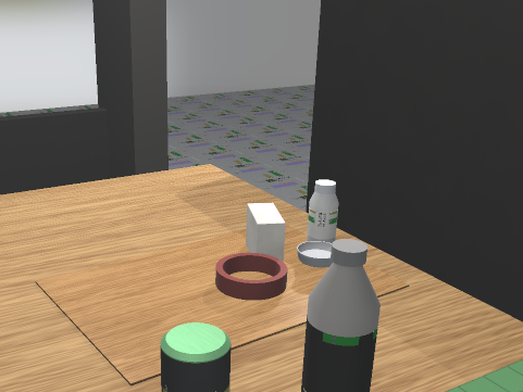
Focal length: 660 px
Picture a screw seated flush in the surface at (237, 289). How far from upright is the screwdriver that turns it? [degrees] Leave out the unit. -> 90
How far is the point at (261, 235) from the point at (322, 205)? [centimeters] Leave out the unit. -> 11.6
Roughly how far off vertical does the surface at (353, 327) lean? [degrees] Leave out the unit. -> 0
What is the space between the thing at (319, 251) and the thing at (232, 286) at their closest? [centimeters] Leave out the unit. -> 5.1
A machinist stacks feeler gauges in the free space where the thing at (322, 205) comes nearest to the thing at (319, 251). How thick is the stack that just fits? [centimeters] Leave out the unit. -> 0.8
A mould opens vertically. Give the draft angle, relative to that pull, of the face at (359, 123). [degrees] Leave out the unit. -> 0
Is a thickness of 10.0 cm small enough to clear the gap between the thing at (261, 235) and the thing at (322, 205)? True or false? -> false
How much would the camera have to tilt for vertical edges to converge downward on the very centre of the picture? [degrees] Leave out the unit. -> 71
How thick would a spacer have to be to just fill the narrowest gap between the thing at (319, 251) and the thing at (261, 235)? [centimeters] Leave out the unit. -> 2.4
